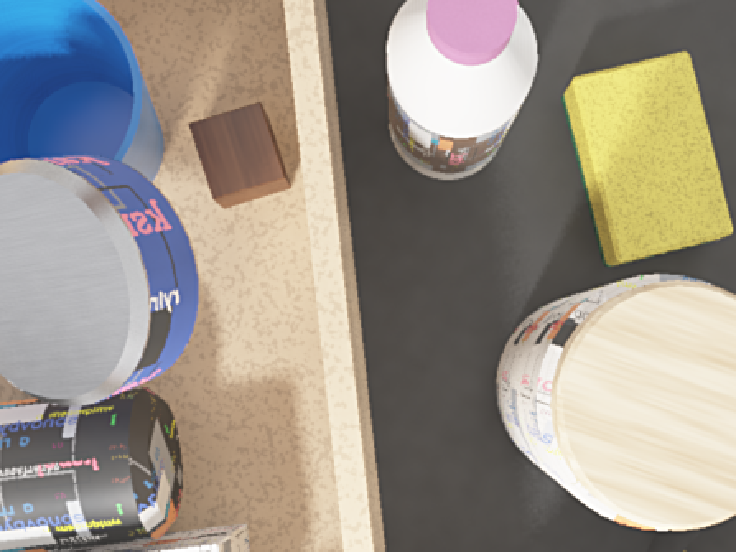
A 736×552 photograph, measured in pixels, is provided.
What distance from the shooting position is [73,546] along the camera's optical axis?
382mm

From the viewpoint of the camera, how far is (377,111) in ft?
1.456

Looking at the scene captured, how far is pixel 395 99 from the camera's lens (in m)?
0.358

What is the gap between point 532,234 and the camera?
43.7 cm

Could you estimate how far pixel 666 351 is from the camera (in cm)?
28.2

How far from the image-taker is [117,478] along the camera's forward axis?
14.36 inches

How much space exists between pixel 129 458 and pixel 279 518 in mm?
91

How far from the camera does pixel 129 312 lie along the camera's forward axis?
0.297 m

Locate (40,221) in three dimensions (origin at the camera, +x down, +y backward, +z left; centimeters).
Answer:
(-1.7, -30.6, 10.6)

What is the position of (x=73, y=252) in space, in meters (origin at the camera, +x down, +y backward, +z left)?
(-0.007, -0.303, 0.094)

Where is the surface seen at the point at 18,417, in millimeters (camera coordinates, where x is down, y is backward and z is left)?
(59, -381, 142)

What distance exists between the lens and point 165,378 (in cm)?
43.3

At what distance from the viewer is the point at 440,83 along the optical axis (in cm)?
32.3
